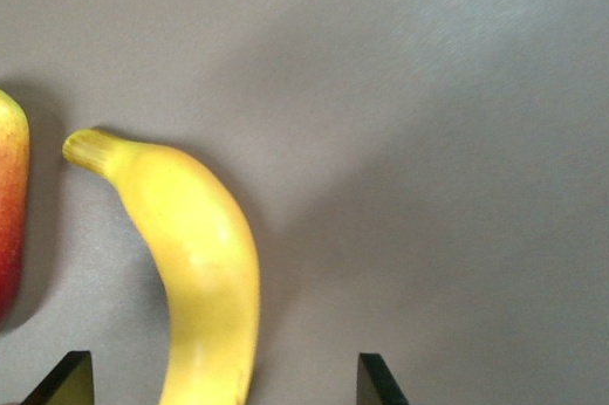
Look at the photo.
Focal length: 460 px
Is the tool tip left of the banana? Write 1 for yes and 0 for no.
0
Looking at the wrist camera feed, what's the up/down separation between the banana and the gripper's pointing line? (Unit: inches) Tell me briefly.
Should be 2.1 in up.
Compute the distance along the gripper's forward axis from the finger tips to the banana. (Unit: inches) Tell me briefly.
Looks like 0.3 in.
